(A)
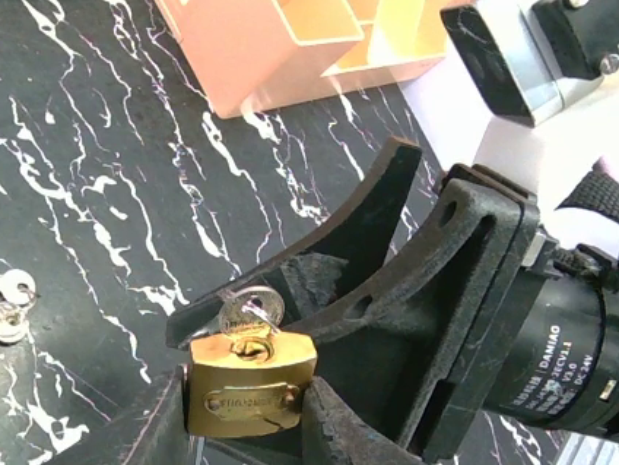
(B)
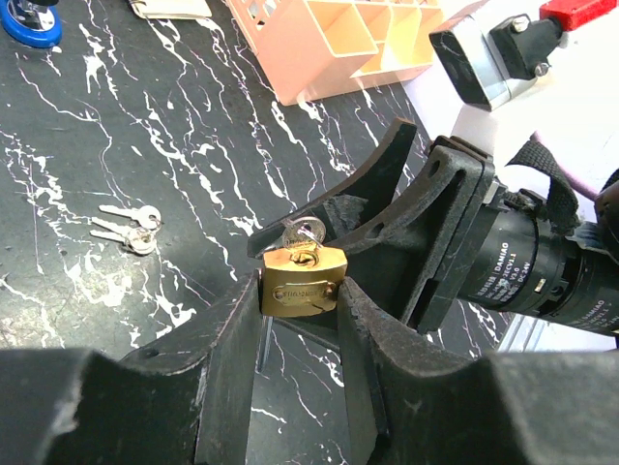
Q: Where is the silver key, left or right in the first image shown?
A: Left.
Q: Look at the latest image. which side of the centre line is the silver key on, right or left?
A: Left.
